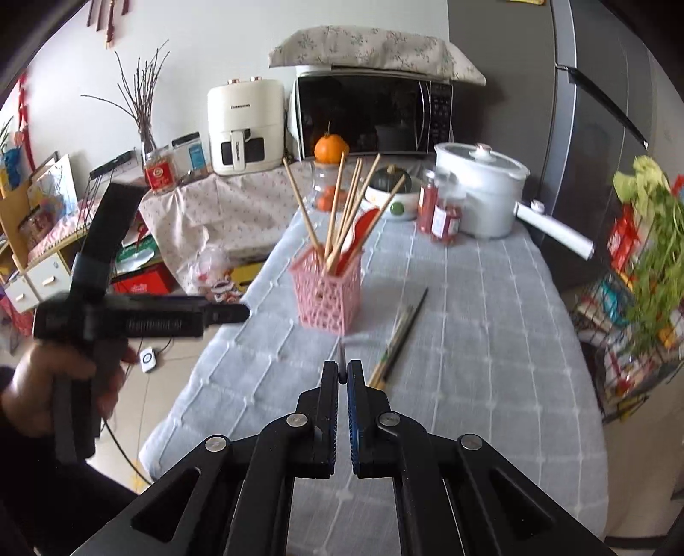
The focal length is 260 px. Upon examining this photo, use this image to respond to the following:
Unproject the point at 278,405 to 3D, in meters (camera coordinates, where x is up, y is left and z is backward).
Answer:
(-0.122, 0.077, -0.287)

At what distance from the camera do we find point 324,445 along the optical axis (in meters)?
0.067

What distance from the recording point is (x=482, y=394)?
0.929 feet

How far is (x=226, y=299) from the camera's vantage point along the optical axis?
2.818ft

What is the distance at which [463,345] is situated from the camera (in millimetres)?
344

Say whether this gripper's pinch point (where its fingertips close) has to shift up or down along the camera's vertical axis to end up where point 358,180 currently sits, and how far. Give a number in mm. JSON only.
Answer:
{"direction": "up", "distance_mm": 187}

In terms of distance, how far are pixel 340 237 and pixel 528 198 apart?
0.654m

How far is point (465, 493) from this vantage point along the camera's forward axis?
0.154 feet

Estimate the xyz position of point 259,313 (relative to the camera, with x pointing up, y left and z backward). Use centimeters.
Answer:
(-2.0, 13.3, -40.0)

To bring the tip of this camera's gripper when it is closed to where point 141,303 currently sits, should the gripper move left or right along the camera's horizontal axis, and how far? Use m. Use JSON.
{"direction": "left", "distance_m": 0.118}

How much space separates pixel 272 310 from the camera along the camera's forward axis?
1.328 feet

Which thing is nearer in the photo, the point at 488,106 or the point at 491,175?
the point at 491,175

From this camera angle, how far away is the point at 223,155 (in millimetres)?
620

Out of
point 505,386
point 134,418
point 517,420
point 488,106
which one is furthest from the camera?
point 488,106

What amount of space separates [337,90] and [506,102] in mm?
529

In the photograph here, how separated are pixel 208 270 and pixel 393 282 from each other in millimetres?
540

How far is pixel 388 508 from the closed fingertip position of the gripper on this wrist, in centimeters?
18.0

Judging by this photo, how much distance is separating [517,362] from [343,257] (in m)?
0.289

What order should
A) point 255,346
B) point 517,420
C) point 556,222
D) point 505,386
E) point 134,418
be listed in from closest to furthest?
point 517,420 < point 505,386 < point 255,346 < point 556,222 < point 134,418

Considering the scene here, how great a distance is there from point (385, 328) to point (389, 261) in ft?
0.523

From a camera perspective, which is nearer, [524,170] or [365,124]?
[524,170]

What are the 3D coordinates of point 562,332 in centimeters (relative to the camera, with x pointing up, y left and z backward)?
(-5.4, -37.7, -33.7)

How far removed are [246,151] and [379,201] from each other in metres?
0.391

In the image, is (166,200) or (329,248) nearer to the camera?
(329,248)

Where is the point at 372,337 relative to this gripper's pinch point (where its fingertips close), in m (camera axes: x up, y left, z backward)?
(-0.014, -0.039, -0.233)

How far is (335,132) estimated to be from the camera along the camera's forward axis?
604 mm

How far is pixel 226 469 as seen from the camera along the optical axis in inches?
2.10
